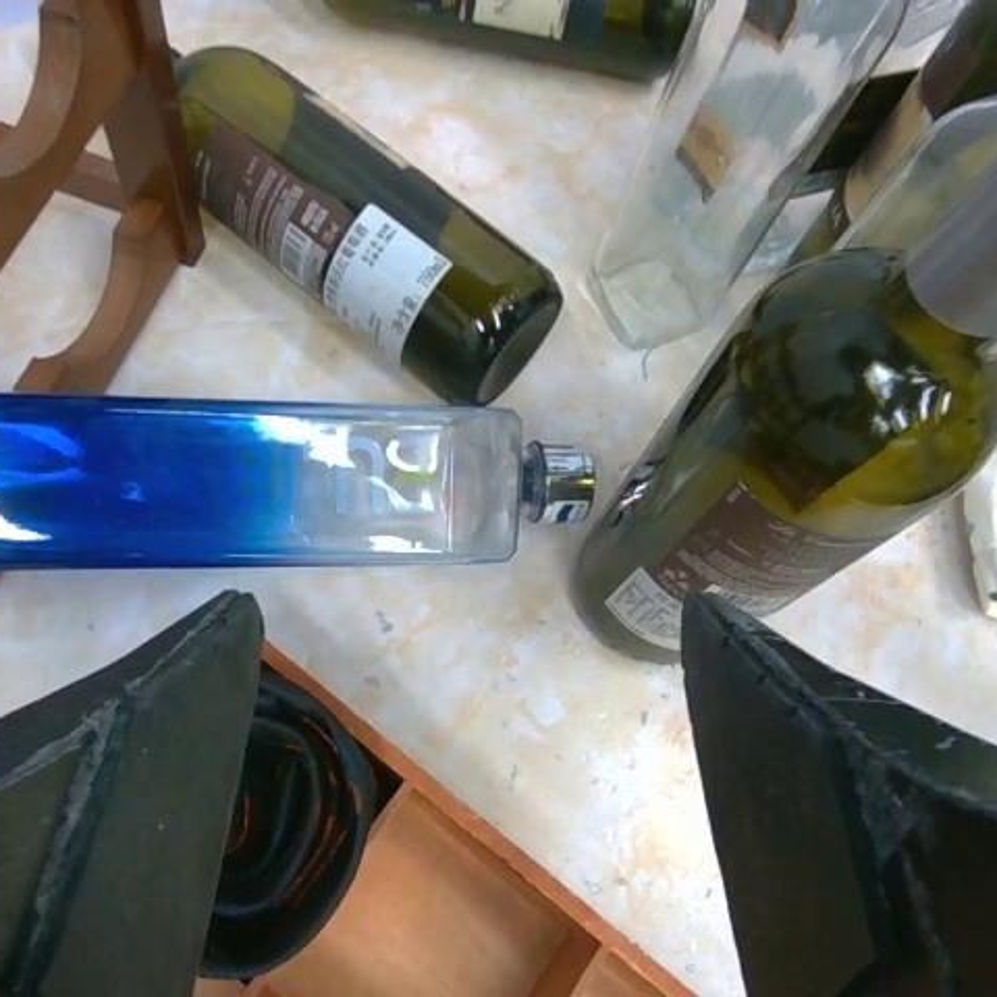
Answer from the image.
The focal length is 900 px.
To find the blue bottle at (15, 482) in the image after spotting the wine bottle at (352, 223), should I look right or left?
Left.
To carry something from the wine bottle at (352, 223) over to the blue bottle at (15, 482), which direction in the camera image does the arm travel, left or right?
Left.
